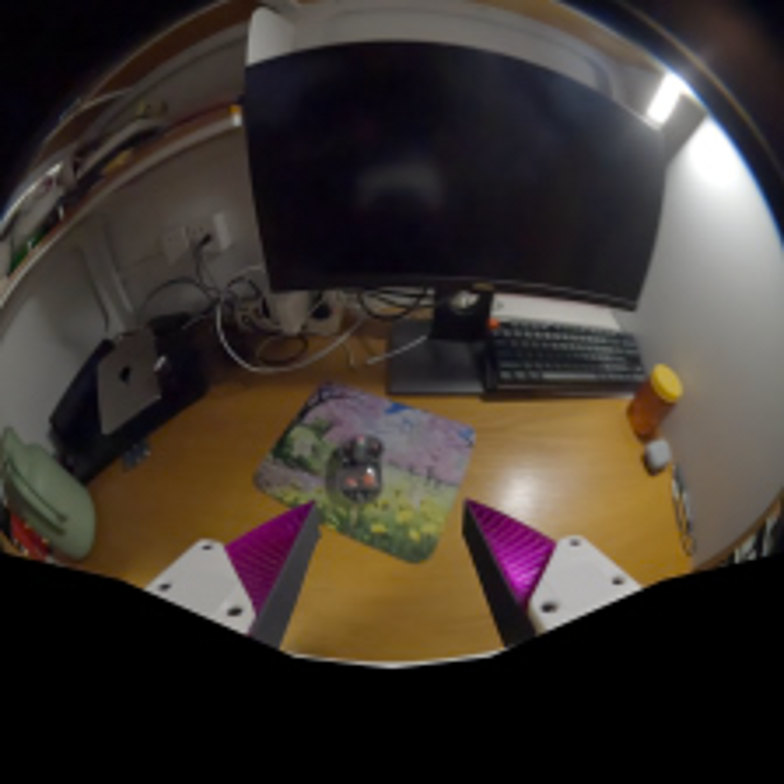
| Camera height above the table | 14.9 inches |
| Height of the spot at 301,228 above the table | 10.5 inches |
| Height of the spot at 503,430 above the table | 0.0 inches |
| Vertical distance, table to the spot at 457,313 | 2.8 inches |
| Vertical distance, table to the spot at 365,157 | 13.6 inches |
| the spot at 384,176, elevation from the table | 12.7 inches |
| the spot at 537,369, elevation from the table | 2.1 inches |
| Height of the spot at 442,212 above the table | 11.0 inches |
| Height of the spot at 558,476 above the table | 0.0 inches |
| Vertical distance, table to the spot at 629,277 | 9.2 inches |
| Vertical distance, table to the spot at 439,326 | 1.7 inches |
